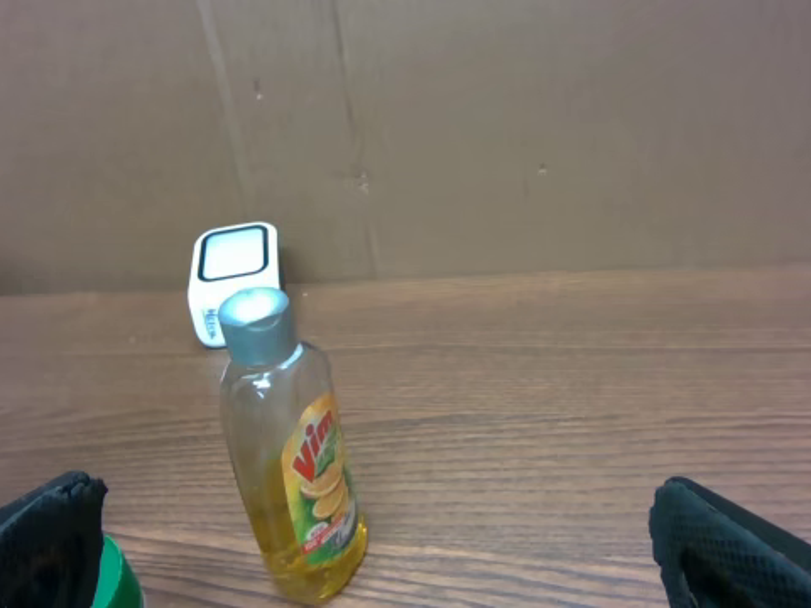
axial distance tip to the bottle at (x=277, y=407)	12.7 cm
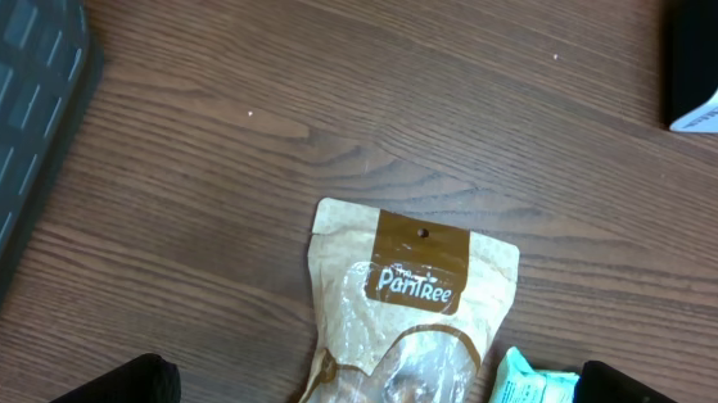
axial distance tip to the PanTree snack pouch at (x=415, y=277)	17.1 cm
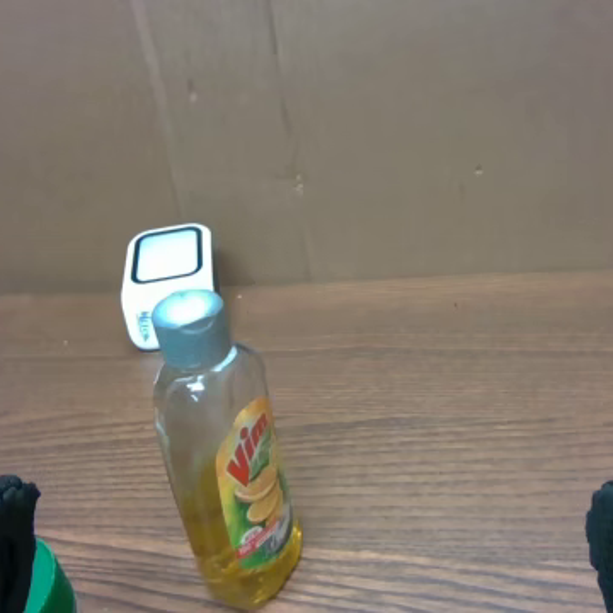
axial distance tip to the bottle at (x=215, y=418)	12.6 cm
